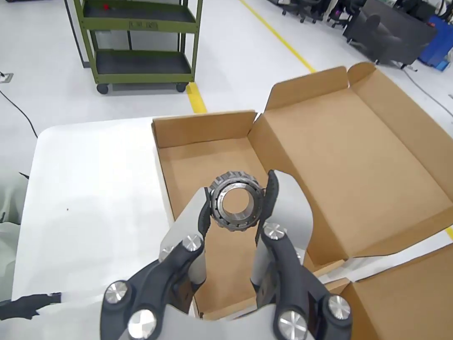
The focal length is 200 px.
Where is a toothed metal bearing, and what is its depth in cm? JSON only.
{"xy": [228, 181], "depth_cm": 11.8}
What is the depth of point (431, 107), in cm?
222.9
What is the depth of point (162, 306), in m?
0.064
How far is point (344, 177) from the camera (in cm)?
32.3
